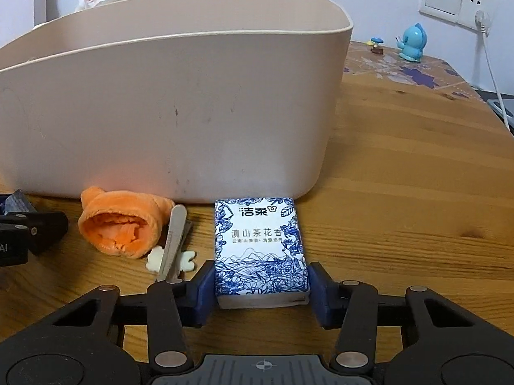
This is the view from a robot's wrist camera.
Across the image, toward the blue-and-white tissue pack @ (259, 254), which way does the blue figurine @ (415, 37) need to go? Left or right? left
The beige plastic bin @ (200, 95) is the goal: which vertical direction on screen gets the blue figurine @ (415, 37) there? down
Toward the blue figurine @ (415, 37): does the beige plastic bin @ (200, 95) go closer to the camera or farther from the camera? farther
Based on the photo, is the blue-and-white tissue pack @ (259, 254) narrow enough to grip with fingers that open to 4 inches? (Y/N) Y
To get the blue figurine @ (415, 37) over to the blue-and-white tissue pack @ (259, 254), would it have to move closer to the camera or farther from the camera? closer
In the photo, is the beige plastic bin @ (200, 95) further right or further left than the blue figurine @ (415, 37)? left
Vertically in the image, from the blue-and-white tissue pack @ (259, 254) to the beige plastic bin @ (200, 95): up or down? up
